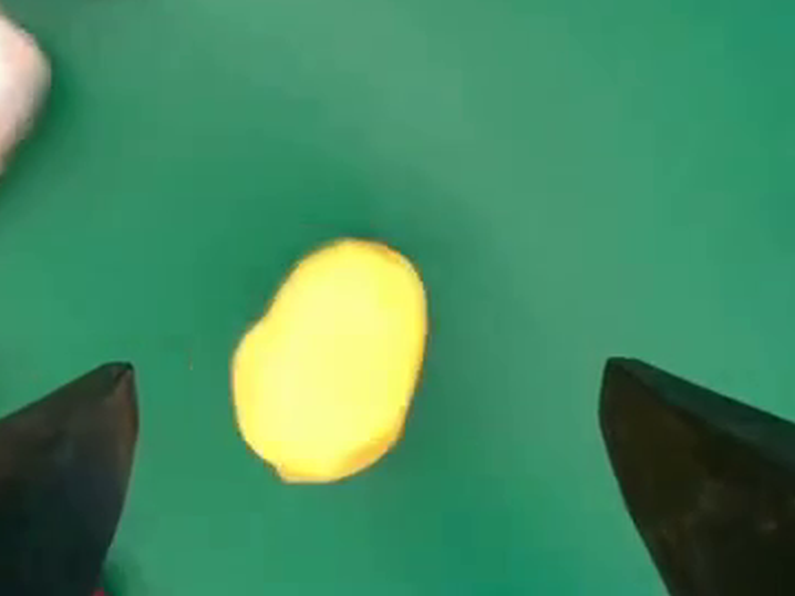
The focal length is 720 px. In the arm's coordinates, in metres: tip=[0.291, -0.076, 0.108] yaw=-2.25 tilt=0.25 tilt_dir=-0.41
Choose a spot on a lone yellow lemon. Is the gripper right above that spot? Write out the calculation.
Lone yellow lemon: pixel (333, 360)
Where the gripper would land: (355, 300)
Gap right in the picture ≈ -0.005 m
Gap up in the picture ≈ -0.017 m
Picture right, in the arm's axes = (cos(yaw), sin(yaw)) = (cos(-2.25), sin(-2.25)) = (-0.628, -0.778)
Picture up, in the arm's axes = (-sin(yaw), cos(yaw)) = (0.778, -0.628)
Move = gap right × picture right + gap up × picture up = -0.005 × (-0.628, -0.778) + (-0.017) × (0.778, -0.628) = (-0.010, 0.015) m
Target = tip + move = (0.291, -0.076) + (-0.010, 0.015) = (0.281, -0.061) m
Distance to move = √((-0.010)² + 0.015²) = 0.018 m
Lined up (within 0.02 m)? 0.018 < 0.02, so yes
